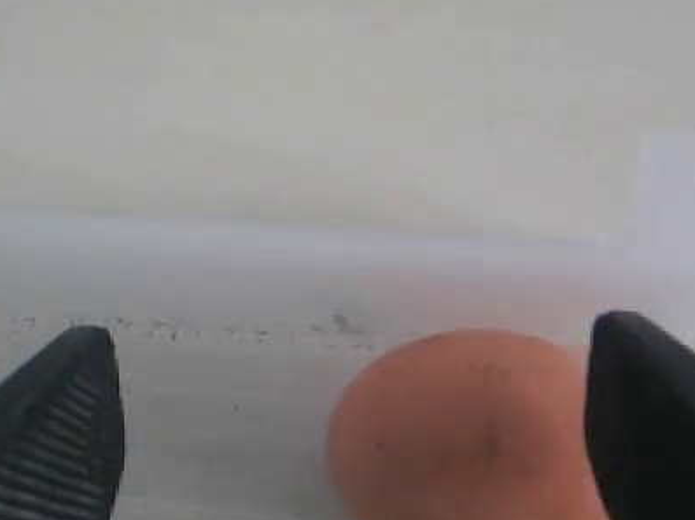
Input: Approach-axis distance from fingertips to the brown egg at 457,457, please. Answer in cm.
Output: Roughly 1.7cm ahead of the tips.
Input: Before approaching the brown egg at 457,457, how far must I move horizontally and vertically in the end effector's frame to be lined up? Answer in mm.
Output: You'd move 18mm to the right and 26mm down.
